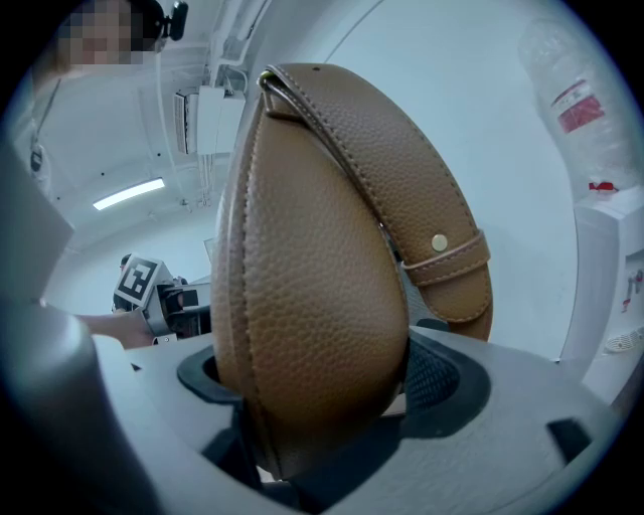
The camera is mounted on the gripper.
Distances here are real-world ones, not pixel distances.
range pixel (322, 286) to pixel (384, 364): 2.4 inches
depth at pixel (184, 267): 103.8 inches
pixel (379, 296) camera distance: 3.0 inches
direct distance pixel (379, 296)–pixel (303, 181): 2.8 inches
